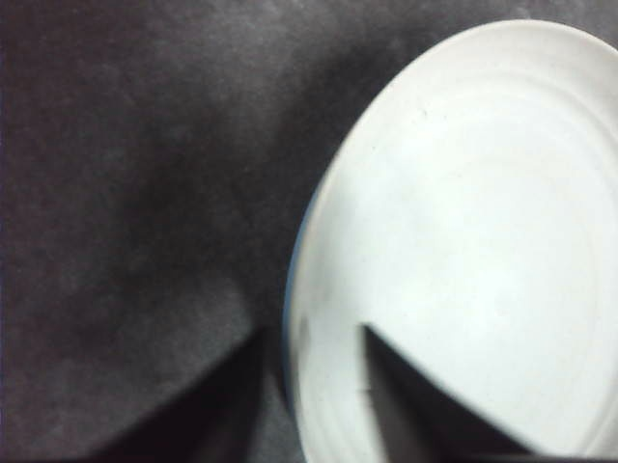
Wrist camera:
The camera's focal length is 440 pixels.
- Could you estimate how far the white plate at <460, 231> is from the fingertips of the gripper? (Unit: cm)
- 8.1 cm
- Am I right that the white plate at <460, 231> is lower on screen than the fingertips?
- no
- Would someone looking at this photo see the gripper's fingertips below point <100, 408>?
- no
